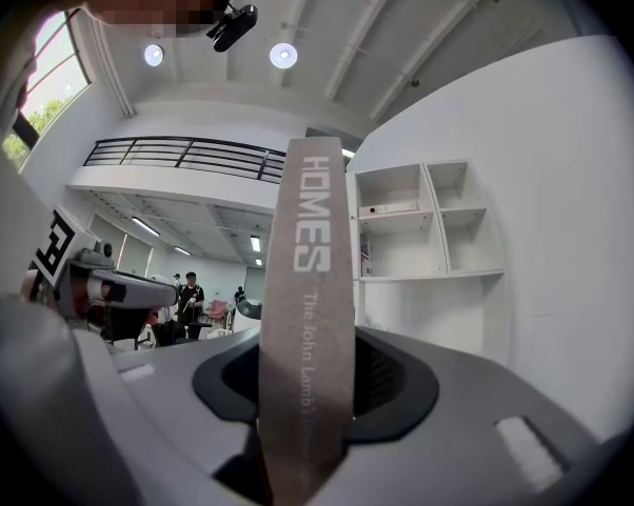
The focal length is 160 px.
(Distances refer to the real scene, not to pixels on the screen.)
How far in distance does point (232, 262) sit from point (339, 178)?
6.53 metres

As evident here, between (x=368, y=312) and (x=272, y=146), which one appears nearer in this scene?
(x=368, y=312)

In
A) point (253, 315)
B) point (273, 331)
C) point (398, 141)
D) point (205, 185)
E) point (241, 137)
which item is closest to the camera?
point (273, 331)

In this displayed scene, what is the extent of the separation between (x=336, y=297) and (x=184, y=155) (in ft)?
11.89

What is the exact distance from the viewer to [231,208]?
2.69 m

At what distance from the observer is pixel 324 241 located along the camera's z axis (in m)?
0.09

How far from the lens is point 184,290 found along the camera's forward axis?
6.600 feet

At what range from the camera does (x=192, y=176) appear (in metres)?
1.95

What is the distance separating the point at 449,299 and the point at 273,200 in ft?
7.83

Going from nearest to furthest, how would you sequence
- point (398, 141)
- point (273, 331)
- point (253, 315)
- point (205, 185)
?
point (273, 331)
point (253, 315)
point (398, 141)
point (205, 185)

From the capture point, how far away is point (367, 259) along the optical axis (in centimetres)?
82.2

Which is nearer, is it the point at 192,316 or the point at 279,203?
the point at 279,203

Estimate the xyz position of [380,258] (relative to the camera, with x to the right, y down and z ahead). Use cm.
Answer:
(39.5, 3.3, 94.9)

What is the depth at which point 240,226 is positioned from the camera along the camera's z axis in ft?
11.22

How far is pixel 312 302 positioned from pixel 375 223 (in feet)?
2.79

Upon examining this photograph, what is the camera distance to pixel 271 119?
277.6 centimetres

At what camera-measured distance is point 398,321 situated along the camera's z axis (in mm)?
1242

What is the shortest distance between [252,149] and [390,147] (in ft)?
7.81

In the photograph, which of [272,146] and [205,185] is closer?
[205,185]

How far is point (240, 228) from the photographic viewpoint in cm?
351.7

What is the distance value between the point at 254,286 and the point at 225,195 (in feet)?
14.20

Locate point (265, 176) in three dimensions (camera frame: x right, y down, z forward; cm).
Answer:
(-90.6, -136.3, 258.4)

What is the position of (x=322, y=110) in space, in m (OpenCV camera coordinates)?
(0.144, -3.468, 3.101)
